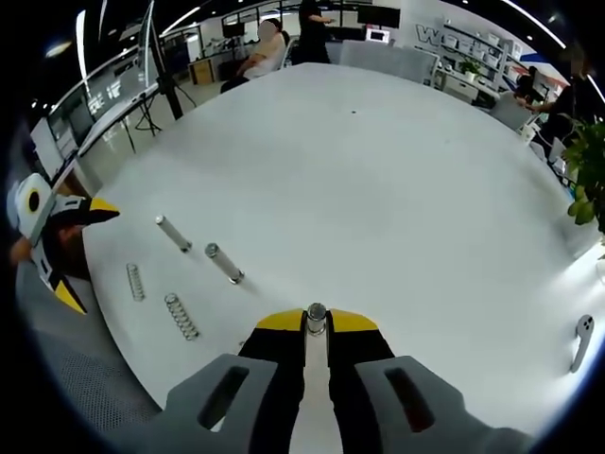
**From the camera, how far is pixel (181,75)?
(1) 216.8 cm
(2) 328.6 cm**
2

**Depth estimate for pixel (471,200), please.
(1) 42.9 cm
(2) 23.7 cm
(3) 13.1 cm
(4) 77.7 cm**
2

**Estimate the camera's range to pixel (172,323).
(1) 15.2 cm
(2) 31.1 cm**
1

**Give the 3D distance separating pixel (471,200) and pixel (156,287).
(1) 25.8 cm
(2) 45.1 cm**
2

